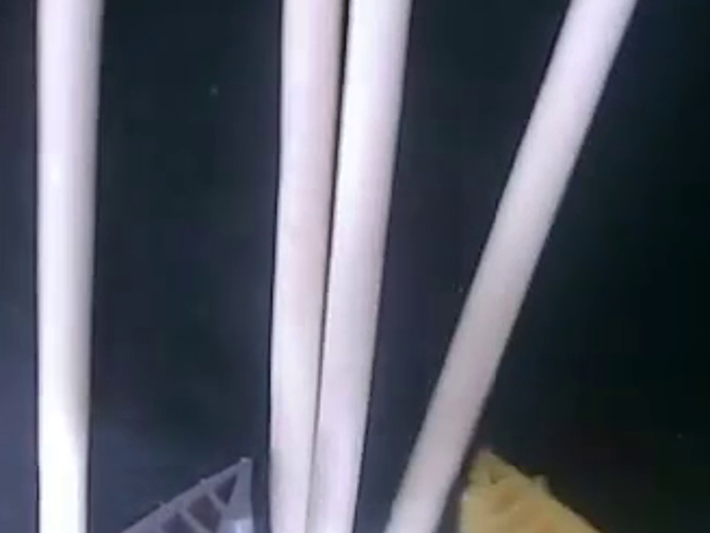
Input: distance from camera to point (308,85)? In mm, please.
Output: 113 millimetres.
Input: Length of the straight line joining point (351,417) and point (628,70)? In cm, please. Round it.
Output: 5 centimetres.
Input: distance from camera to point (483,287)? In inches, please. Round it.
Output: 5 inches.
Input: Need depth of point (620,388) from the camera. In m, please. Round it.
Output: 0.13 metres.
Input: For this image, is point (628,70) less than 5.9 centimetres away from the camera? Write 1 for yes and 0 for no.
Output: 0
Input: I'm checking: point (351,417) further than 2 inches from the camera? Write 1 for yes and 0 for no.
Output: 1
